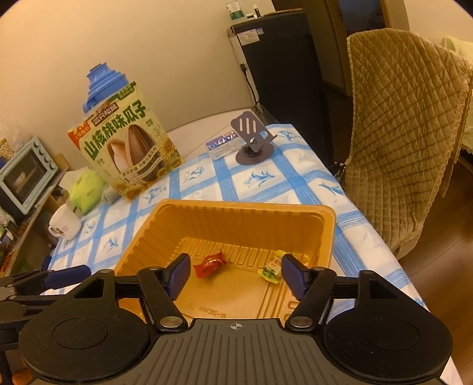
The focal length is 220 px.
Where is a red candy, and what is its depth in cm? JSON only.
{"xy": [210, 262], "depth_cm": 29.2}
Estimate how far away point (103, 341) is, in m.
0.043
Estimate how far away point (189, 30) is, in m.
0.813
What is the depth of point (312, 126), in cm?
89.5
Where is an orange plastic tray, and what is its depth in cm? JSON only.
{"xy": [248, 233], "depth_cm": 30.0}
